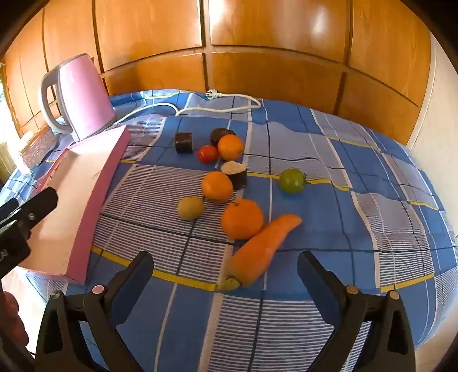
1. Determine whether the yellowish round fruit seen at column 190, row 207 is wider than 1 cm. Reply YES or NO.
YES
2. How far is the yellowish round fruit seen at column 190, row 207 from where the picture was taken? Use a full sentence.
The image puts the yellowish round fruit seen at column 190, row 207 at a depth of 17.6 cm.
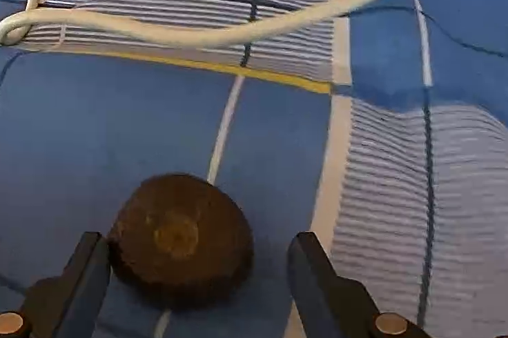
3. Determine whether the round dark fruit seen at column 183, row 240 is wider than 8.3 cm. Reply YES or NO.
NO
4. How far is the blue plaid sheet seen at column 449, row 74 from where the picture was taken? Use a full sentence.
The image puts the blue plaid sheet seen at column 449, row 74 at a depth of 14.7 cm.
